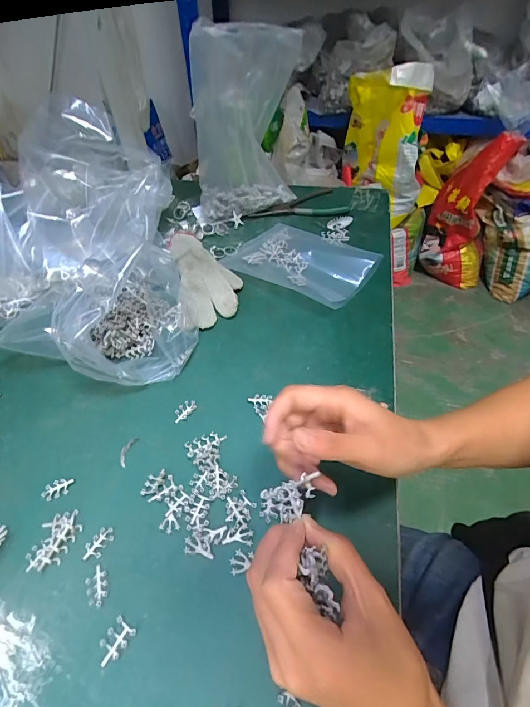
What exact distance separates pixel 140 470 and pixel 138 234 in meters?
0.376

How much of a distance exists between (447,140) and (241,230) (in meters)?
1.398

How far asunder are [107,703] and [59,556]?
0.110 metres

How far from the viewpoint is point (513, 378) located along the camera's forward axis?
1.315 metres

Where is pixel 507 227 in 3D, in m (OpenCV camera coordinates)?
(0.990, -0.512, 1.479)

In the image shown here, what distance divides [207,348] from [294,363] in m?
0.109

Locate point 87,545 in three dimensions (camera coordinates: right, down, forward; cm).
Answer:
(-15.0, 16.2, 30.7)

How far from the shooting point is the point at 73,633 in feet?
0.893

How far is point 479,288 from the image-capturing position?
5.345 ft

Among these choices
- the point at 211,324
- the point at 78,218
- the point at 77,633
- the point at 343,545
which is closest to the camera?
the point at 343,545

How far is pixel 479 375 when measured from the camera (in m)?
1.312

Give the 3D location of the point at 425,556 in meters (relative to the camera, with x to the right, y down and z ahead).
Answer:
(0.193, 0.245, 0.436)

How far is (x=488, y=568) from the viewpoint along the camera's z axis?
1.292 ft

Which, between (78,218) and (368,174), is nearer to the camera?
(78,218)

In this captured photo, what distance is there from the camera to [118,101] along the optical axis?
0.551 m

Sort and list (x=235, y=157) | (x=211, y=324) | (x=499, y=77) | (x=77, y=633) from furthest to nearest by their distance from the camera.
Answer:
(x=499, y=77)
(x=235, y=157)
(x=211, y=324)
(x=77, y=633)

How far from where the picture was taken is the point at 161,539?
308mm

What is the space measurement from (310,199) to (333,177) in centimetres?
110.4

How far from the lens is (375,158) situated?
4.599ft

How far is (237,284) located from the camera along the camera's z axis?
0.503 meters

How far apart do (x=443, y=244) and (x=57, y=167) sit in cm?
149.8

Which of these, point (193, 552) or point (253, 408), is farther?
point (253, 408)

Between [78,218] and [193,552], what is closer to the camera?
[193,552]
